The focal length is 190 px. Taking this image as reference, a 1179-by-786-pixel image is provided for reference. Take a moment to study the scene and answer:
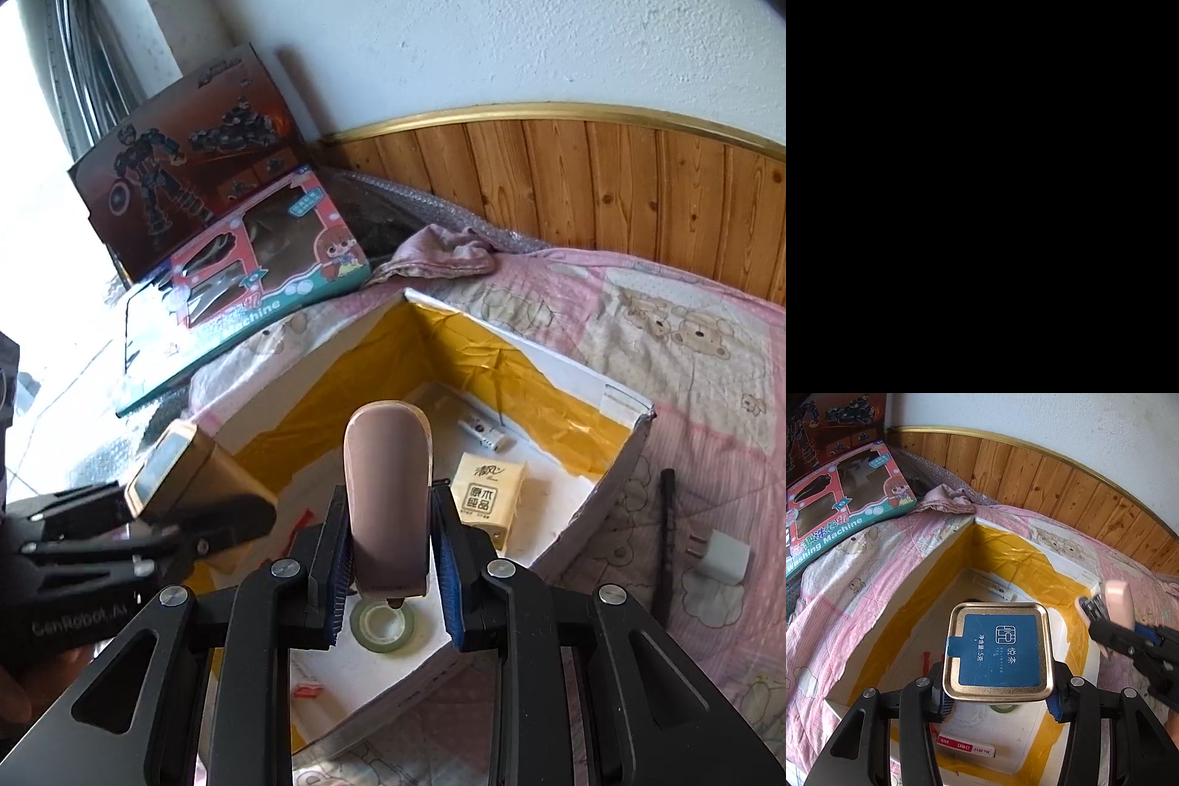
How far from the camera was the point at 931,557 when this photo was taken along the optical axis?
0.691ft

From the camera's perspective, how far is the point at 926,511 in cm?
41.8

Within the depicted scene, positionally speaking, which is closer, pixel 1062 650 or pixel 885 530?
pixel 1062 650

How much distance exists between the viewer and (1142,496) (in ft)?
1.18

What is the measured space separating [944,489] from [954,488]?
45mm

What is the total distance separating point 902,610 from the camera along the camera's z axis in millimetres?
194

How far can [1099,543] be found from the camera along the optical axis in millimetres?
526

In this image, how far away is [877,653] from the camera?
16.9 cm

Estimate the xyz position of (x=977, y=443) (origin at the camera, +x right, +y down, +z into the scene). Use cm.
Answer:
(-2.6, -40.7, 40.1)

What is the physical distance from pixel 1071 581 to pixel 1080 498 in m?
0.35

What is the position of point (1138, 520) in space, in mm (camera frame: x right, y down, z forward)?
(506, -239, 419)

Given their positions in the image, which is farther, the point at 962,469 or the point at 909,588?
the point at 962,469

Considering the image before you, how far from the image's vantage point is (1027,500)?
0.51 m

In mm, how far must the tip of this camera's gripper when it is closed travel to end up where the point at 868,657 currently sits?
132

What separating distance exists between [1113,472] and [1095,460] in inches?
2.72

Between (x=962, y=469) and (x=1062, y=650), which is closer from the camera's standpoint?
(x=1062, y=650)

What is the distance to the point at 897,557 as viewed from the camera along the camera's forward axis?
0.34m

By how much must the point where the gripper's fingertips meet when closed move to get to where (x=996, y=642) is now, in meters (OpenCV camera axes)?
(-0.005, -0.016, -0.044)

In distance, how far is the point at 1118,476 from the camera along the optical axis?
35.5 cm

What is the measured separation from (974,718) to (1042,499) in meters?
0.56

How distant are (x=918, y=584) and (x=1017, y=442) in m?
0.46

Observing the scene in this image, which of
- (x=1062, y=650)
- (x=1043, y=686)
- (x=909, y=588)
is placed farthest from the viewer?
(x=1062, y=650)

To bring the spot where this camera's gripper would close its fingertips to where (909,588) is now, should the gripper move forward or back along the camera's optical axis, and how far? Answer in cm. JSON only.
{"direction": "forward", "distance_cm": 6.2}

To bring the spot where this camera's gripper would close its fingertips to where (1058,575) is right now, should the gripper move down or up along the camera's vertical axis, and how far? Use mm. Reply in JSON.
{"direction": "up", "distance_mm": 63}

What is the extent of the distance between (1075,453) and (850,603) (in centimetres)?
62.7

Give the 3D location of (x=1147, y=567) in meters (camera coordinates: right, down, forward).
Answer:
(0.664, -0.098, 0.530)

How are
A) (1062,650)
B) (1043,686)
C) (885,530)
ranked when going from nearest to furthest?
(1043,686) → (1062,650) → (885,530)
